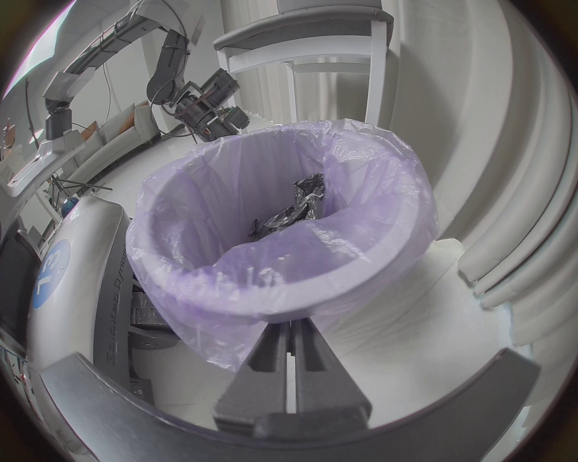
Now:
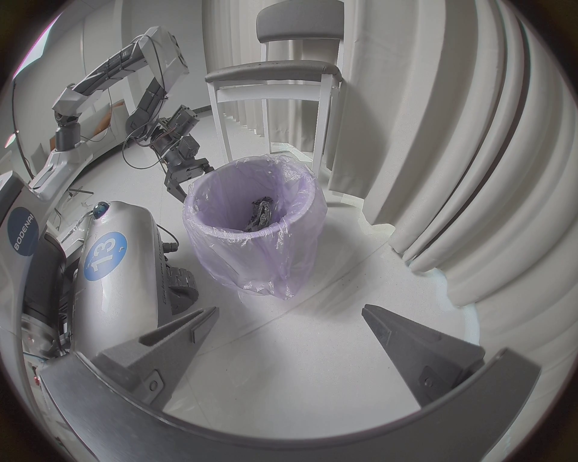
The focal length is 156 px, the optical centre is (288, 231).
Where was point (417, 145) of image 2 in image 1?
[505, 128]
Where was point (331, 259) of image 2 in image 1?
[384, 290]
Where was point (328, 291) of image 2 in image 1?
[378, 341]
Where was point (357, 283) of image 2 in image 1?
[418, 327]
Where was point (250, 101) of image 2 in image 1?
[276, 93]
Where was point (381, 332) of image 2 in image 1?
on the gripper
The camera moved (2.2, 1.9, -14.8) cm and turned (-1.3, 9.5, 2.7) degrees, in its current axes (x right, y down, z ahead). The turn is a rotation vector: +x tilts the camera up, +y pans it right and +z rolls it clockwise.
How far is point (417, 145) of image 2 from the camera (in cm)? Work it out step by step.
In image 1: (505, 128)
Lens distortion: too large to triangulate
Depth ≈ 26.6 cm
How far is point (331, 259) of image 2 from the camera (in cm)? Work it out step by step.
In image 1: (384, 290)
Lens distortion: too large to triangulate
Depth ≈ 44.1 cm
